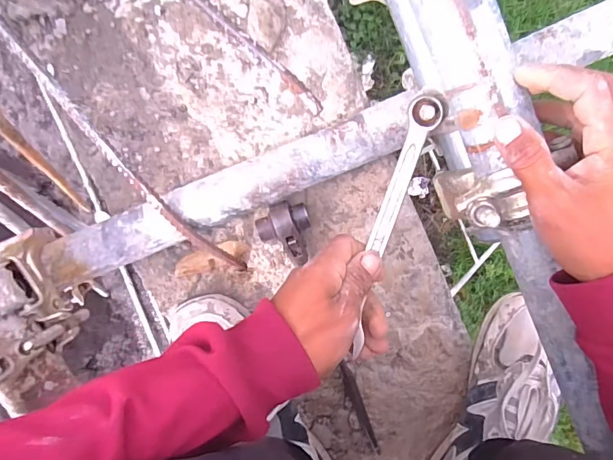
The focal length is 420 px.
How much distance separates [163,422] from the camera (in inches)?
9.16

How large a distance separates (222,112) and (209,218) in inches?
4.32

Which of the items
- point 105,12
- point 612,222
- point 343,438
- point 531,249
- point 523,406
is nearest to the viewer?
point 612,222

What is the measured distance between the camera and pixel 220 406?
242 millimetres

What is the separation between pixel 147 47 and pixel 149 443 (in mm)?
355

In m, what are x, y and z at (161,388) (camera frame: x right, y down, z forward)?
(-0.075, 0.084, 0.240)

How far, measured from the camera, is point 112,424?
0.227m

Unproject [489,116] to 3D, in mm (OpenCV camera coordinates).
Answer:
(111, -68, 239)

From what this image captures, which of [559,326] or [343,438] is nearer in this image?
[559,326]

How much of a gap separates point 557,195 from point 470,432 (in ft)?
0.974

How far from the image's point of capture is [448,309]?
0.445 m

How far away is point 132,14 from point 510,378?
510mm

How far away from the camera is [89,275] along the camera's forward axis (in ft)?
1.439

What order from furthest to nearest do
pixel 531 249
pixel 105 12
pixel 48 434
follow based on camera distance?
pixel 105 12
pixel 531 249
pixel 48 434

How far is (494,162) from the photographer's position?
9.75 inches

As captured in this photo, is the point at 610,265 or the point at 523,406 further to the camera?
the point at 523,406

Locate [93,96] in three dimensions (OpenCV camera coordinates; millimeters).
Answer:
(-205, -132, 448)

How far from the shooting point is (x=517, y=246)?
261mm

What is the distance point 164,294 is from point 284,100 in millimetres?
243

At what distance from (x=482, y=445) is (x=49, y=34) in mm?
570

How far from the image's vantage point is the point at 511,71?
0.234 metres

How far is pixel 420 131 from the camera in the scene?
29.6 centimetres

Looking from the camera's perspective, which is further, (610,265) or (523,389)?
(523,389)
